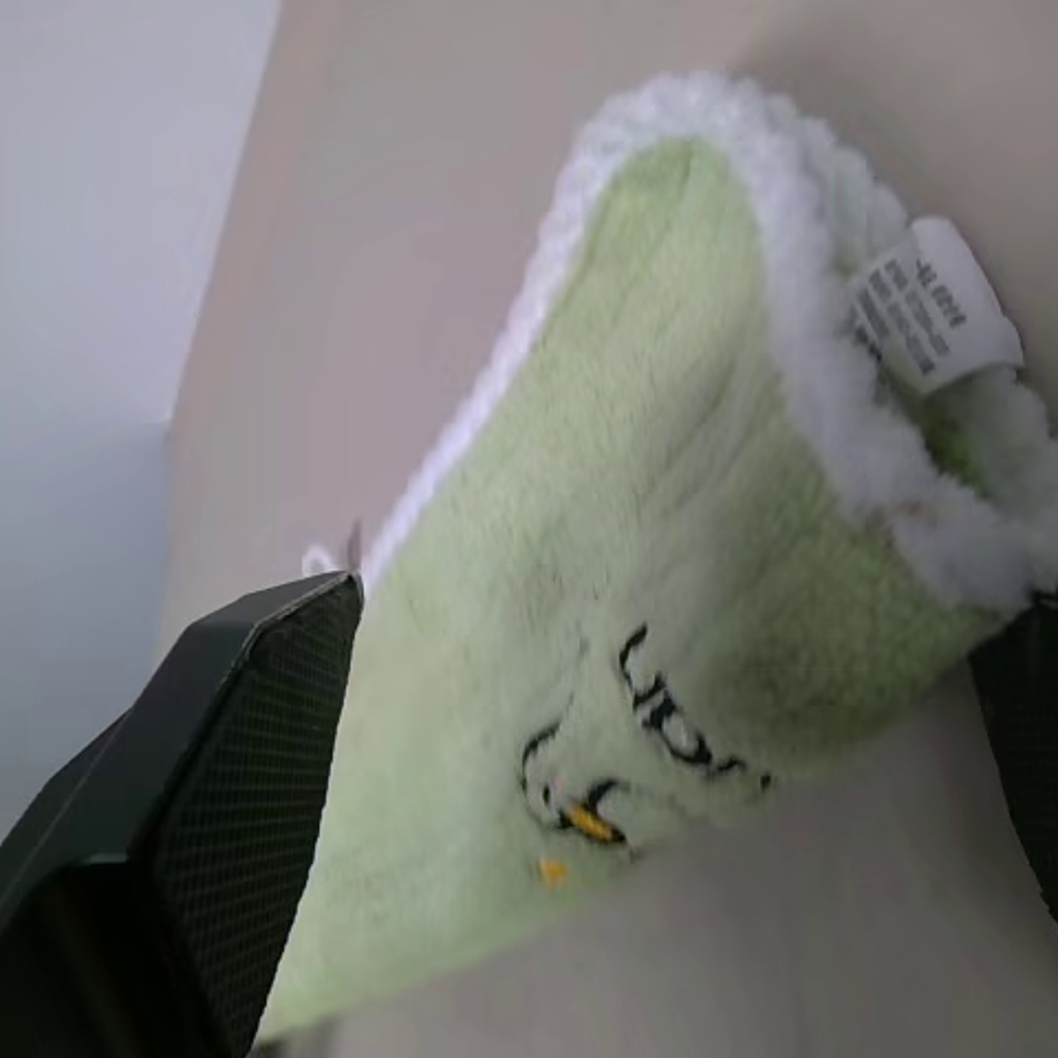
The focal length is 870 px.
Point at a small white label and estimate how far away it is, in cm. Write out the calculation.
Pixel: (937, 320)
Edge pixels: (868, 350), (988, 283)
Size in pixels = sqrt((988 - 868)^2 + (350 - 283)^2) = 137 px
Real size ≈ 1.4 cm
Depth = focal length * real size / size in pixels = 870 * 1.4 / 137 = 8.9 cm
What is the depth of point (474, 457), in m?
0.161
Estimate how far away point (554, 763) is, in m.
0.125
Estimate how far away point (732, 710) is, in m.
0.093
